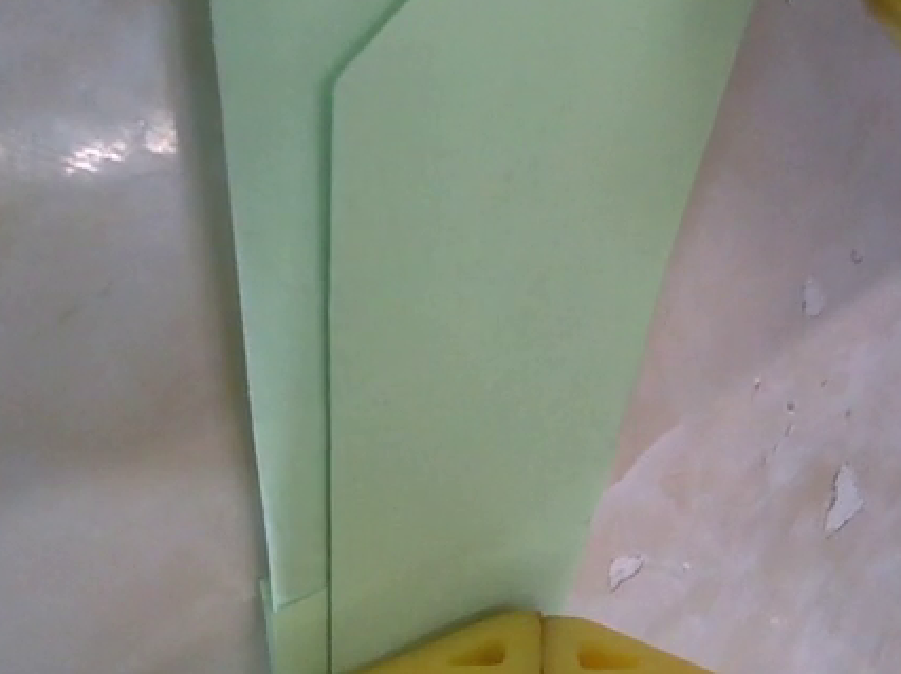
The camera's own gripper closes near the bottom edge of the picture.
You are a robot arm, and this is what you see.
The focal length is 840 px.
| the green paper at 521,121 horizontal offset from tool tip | Left 0.2 cm |
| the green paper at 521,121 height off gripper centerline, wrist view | Up 5.7 cm |
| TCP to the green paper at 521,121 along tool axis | 1.1 cm |
